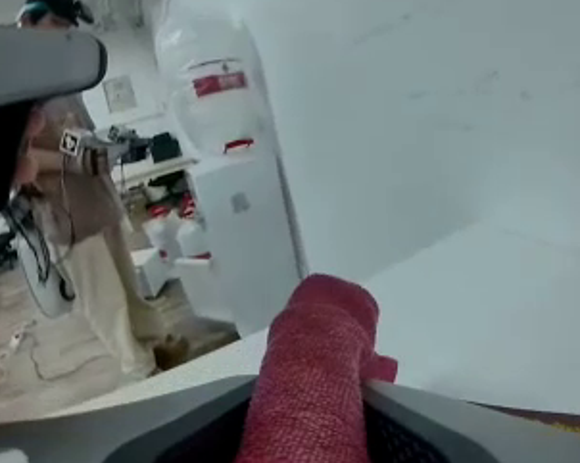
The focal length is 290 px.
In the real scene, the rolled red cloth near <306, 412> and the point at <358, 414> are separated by 0.7 inches, point to point.
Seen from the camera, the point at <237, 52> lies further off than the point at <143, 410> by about 30.0 inches.
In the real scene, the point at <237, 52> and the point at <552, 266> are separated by 37.9 inches, point to point.
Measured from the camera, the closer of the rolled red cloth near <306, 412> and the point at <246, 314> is the rolled red cloth near <306, 412>.
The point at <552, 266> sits 9.5 inches from the camera.
